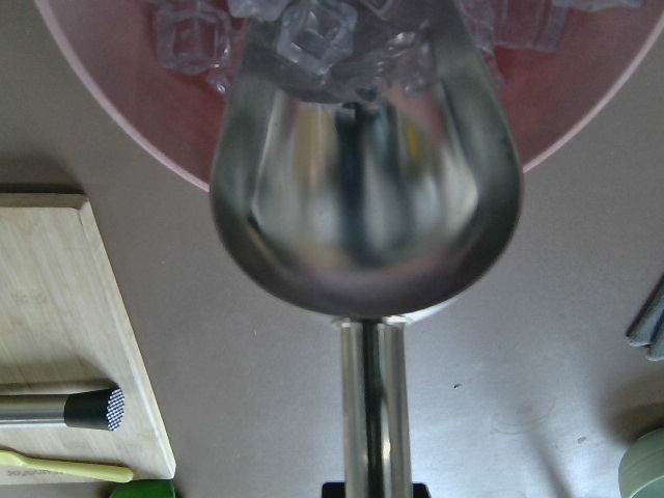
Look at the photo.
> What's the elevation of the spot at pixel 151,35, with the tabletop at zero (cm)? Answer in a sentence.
It's 5 centimetres up.
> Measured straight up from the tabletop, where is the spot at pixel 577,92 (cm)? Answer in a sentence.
Its height is 8 centimetres.
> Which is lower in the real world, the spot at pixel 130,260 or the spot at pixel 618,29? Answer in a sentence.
The spot at pixel 130,260 is lower.
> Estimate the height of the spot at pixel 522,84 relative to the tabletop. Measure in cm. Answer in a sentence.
It's 6 centimetres up.
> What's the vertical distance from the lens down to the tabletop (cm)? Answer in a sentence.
It's 26 centimetres up.
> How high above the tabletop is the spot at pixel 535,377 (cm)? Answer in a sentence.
It's 0 centimetres up.
